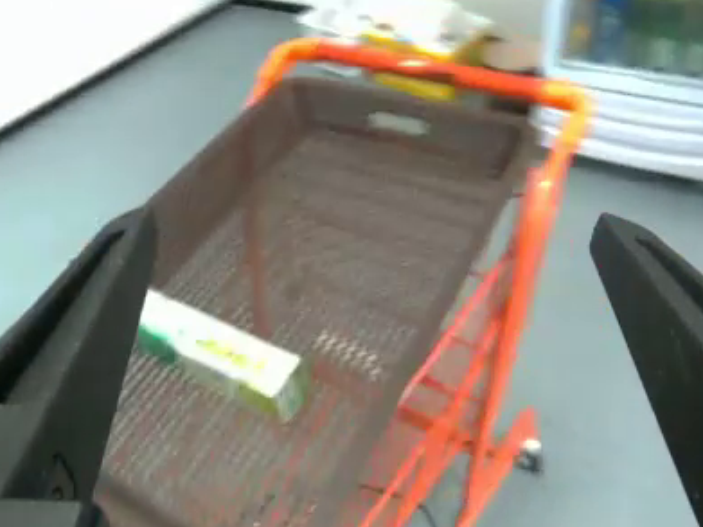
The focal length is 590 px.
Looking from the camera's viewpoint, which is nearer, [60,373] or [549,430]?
[60,373]

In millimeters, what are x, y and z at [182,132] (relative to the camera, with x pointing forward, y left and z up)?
(2062, 602, 467)

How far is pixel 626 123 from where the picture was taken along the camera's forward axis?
172.9cm

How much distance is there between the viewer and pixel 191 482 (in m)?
0.49

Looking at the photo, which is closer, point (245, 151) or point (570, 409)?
point (245, 151)

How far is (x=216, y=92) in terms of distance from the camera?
2.18 metres

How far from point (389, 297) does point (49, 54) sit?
2186 mm

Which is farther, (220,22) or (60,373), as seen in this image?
(220,22)

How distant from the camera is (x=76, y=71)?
2332mm

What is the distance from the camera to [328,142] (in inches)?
29.24

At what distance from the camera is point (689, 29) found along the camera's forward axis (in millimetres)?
1633

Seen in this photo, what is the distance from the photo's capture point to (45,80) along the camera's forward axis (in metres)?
2.24

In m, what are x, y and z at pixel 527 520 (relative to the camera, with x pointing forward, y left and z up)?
(1.224, -0.359, -0.525)

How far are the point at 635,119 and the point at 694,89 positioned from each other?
0.596 feet

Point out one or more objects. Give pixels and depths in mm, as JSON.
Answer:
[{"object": "basket", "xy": [376, 193], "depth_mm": 684}]

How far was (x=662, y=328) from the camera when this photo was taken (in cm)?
10.3

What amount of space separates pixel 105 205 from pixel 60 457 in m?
1.96

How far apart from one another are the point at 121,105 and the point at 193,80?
0.29 m
